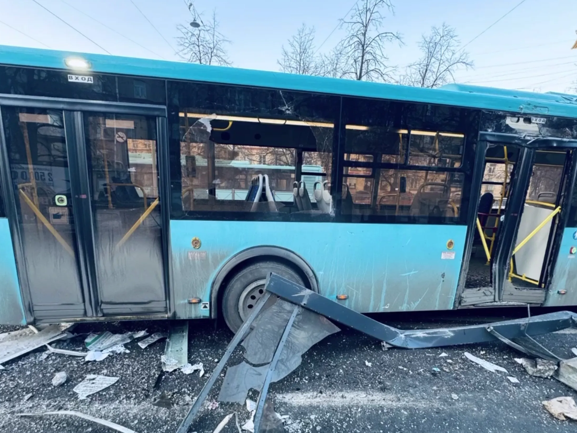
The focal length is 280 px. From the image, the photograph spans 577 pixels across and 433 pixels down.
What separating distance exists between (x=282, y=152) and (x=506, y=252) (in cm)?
324

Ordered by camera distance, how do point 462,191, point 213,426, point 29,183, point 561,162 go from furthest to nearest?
point 561,162
point 462,191
point 29,183
point 213,426

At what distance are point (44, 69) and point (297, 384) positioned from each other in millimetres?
3738

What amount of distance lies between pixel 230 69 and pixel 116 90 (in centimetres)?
110

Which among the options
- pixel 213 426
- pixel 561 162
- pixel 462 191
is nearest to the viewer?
pixel 213 426

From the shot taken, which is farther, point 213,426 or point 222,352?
point 222,352

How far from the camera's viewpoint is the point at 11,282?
287 cm

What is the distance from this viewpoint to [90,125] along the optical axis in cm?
277

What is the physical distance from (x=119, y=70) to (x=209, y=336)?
3.00 meters

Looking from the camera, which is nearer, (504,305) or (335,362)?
(335,362)

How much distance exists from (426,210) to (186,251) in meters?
2.76

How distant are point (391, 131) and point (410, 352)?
2550 millimetres

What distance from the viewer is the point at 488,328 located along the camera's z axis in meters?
3.14

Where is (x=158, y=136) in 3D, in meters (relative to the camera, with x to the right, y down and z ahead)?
(-1.29, -0.79, 2.84)

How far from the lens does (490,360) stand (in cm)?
318

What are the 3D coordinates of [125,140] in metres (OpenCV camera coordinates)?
(-1.61, -0.75, 2.84)

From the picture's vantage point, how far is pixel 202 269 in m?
3.12

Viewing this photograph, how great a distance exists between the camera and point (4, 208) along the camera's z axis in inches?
107

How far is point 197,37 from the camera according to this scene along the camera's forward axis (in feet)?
46.0

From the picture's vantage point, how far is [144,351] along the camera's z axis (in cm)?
313

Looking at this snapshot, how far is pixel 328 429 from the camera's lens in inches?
88.3

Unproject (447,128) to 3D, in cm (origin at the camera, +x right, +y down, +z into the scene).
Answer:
(182, -100, 320)

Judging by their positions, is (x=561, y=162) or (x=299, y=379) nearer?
(x=299, y=379)
